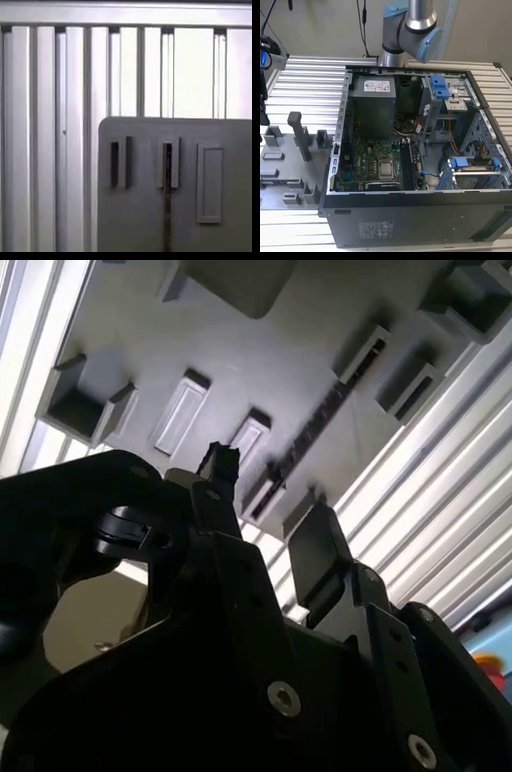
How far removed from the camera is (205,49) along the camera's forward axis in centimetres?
30.0

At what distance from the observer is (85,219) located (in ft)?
0.998

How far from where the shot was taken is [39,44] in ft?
1.047

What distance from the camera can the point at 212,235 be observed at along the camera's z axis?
281 mm

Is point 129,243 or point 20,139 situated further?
point 20,139

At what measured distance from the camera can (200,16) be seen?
302 millimetres

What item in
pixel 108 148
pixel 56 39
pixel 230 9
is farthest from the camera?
pixel 56 39

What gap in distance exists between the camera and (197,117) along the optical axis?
0.969 feet

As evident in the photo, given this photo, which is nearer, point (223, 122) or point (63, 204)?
point (223, 122)

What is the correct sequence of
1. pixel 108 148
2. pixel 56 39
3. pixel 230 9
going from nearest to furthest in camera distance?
1. pixel 108 148
2. pixel 230 9
3. pixel 56 39

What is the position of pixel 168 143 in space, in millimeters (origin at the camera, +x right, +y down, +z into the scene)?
(29, 12, 271)

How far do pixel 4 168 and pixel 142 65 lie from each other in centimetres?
12.9

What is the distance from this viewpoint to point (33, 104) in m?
0.318

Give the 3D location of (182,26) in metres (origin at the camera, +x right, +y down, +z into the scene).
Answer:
(0.043, -0.074, 0.305)

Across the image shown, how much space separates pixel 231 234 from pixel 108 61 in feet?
0.515

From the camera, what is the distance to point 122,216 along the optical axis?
292mm

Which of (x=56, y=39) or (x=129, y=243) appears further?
(x=56, y=39)

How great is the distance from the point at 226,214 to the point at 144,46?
0.139 m

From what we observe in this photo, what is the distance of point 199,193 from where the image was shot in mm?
278

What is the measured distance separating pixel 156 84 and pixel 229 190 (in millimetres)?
95

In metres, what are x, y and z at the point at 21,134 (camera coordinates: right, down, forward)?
(-0.076, 0.007, 0.316)

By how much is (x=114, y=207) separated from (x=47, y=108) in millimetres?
89

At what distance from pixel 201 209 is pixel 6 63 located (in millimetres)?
183
